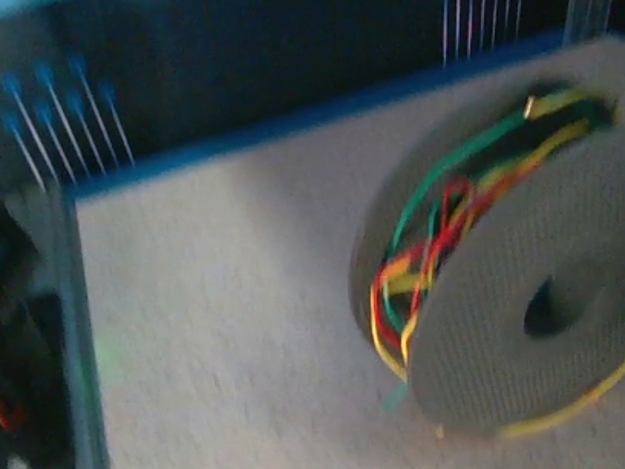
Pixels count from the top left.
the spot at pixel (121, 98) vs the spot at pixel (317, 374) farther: The spot at pixel (121, 98).
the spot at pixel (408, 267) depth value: 12.4 inches.
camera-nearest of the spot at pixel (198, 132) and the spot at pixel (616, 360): The spot at pixel (616, 360).
